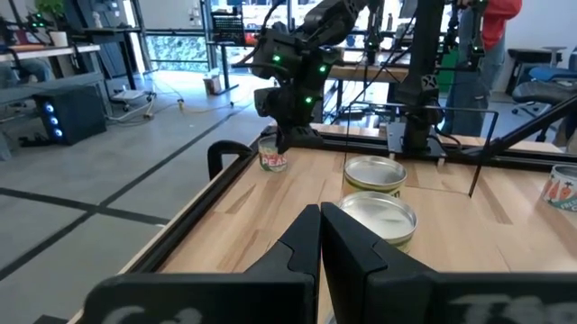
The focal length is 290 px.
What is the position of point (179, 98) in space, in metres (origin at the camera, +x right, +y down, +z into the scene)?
(-1.622, -0.971, 4.235)

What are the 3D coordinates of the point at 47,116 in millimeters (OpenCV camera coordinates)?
(-2311, -461, 2734)

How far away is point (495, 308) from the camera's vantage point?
1.43 inches

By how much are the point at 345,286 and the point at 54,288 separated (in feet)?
5.88

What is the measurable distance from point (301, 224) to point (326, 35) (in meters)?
0.43

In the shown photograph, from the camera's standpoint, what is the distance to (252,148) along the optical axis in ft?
2.31

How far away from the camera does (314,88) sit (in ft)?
1.64

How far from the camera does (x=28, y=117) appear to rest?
287.0cm

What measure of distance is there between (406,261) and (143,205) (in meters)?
2.17

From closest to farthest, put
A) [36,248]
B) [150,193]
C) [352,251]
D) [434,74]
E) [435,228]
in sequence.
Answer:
[352,251] → [435,228] → [434,74] → [36,248] → [150,193]

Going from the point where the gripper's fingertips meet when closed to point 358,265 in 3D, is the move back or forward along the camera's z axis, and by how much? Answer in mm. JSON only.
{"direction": "back", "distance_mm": 46}

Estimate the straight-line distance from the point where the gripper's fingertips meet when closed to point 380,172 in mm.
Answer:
229

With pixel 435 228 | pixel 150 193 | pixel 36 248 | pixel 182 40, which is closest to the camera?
pixel 435 228

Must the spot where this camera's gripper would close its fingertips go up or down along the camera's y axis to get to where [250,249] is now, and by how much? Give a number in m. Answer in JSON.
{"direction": "down", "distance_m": 0.102}

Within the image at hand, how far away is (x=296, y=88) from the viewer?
1.645 feet

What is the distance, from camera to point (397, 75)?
1806 mm

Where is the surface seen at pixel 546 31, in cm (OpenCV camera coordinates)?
(342.9, -179.2, 388.3)

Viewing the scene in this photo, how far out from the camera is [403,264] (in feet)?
0.20

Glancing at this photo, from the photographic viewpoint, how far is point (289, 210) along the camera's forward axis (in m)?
0.50

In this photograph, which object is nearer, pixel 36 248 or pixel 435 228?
pixel 435 228

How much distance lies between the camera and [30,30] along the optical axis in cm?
296.7

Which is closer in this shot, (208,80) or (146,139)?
(146,139)

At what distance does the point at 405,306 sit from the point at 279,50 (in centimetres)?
45.5

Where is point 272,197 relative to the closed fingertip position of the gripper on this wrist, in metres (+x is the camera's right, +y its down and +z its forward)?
(-0.044, 0.040, 0.426)

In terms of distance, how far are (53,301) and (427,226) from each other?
1.61 meters

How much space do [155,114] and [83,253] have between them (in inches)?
97.89
